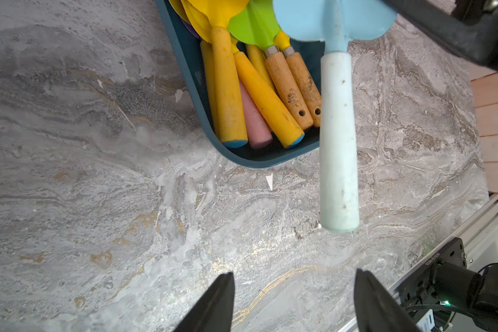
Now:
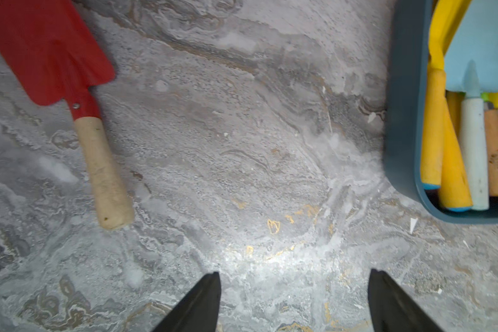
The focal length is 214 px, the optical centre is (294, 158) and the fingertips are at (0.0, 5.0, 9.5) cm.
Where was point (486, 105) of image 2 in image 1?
[271, 49]
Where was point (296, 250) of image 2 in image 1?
[148, 268]
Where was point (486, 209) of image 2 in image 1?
[304, 137]
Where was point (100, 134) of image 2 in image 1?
out of view
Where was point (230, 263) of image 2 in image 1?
[58, 331]
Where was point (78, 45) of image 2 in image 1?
out of view
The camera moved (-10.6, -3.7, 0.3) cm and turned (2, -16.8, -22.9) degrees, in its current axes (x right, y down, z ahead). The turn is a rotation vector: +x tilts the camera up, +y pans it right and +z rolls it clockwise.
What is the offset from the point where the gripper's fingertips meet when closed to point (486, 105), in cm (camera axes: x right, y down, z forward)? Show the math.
In image 1: (271, 49)
Lens distortion: small
Corrected for the turn = (271, 49) rotated by (-2, 16.8, 22.9) degrees = (377, 66)
Parallax in x = 377 - 486 = -109 px
Pixels from centre = 377 - 294 = 83 px
Depth = (focal length * move right - pixels from centre * move ahead) / parallax = (214 * (-10.6) - 83 * 0.3) / (-109) = (-2268.4 - 24.9) / (-109) = -2293.3 / (-109) = 21.0 cm
Right of the camera ≈ 18.9 cm
Down from the camera ≈ -4.9 cm
From the fingertips = (right, down, depth) - fingertips = (18.9, -4.9, 21.0) - (0.0, 5.0, 9.5) = (18.9, -9.9, 11.5) cm
Would the fingertips close on that exact spot? no
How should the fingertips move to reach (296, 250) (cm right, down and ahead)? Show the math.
In image 1: (148, 268)
Lens distortion: small
Corrected for the turn = (148, 268) rotated by (-2, 16.8, 22.9) degrees = (198, 214)
Parallax in x = 198 - 296 = -98 px
Pixels from centre = 198 - 294 = -96 px
Depth = (focal length * move right - pixels from centre * move ahead) / parallax = (214 * (-10.6) - (-96) * 0.3) / (-98) = (-2268.4 - (-28.8)) / (-98) = -2239.6 / (-98) = 22.9 cm
Right of the camera ≈ 0.3 cm
Down from the camera ≈ 9.1 cm
From the fingertips = (right, down, depth) - fingertips = (0.3, 9.1, 22.9) - (0.0, 5.0, 9.5) = (0.3, 4.1, 13.4) cm
Would the fingertips close on that exact spot? no
